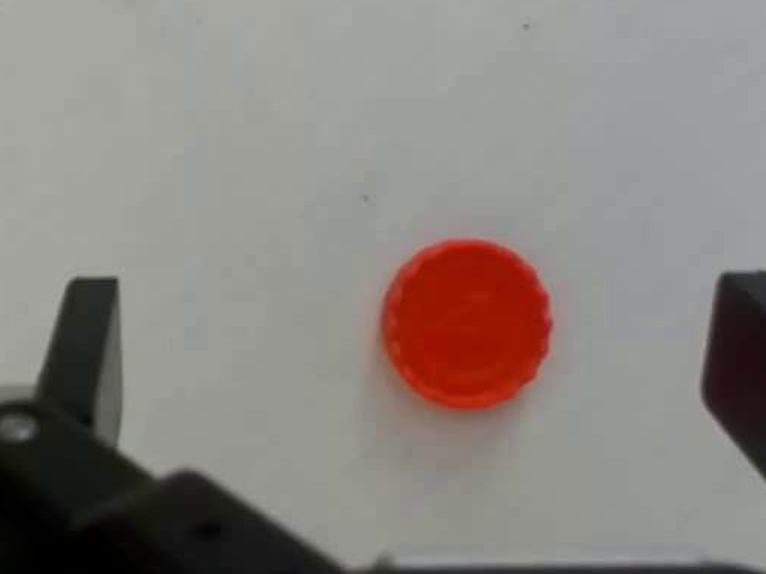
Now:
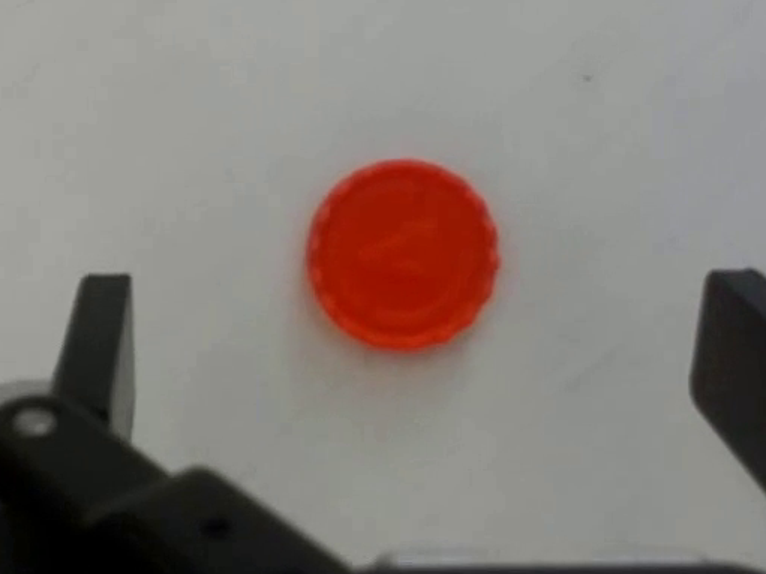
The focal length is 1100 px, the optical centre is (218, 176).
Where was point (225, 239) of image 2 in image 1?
[27, 327]
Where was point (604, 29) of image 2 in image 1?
[383, 154]
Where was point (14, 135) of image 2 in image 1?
out of view
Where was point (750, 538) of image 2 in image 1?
out of view
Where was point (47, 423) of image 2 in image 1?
on the gripper
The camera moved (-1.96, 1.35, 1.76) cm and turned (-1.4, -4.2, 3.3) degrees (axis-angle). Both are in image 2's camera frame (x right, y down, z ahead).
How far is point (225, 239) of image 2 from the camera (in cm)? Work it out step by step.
Same point in image 1: (27, 327)
Lens distortion: small
Corrected for the turn = (27, 327) rotated by (1.4, 4.2, -3.3) degrees = (118, 307)
Parallax in x = 118 - 225 = -107 px
Pixels from centre = 118 - 218 = -100 px
Depth = (focal length * move right - pixels from centre * move ahead) / parallax = (1100 * (-1.96) - (-100) * 1.76) / (-107) = (-2156 - (-176)) / (-107) = -1980 / (-107) = 18.5 cm
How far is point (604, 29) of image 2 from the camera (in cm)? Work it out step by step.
Same point in image 1: (383, 154)
Lens distortion: small
Corrected for the turn = (383, 154) rotated by (1.4, 4.2, -3.3) degrees = (464, 115)
Parallax in x = 464 - 604 = -140 px
Pixels from centre = 464 - 218 = 246 px
Depth = (focal length * move right - pixels from centre * move ahead) / parallax = (1100 * (-1.96) - 246 * 1.76) / (-140) = (-2156 - 432.96) / (-140) = -2588.96 / (-140) = 18.5 cm
